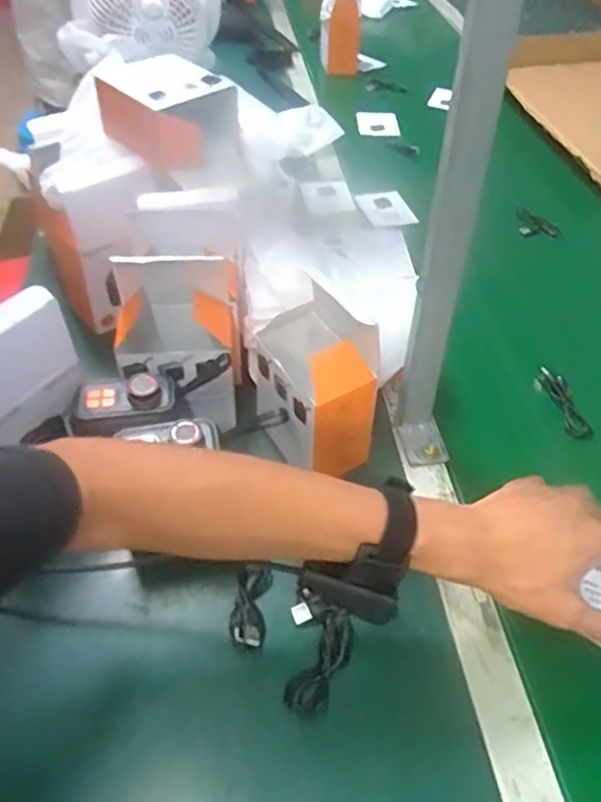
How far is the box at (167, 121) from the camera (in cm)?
67.8
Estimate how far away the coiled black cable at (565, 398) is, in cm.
69.0
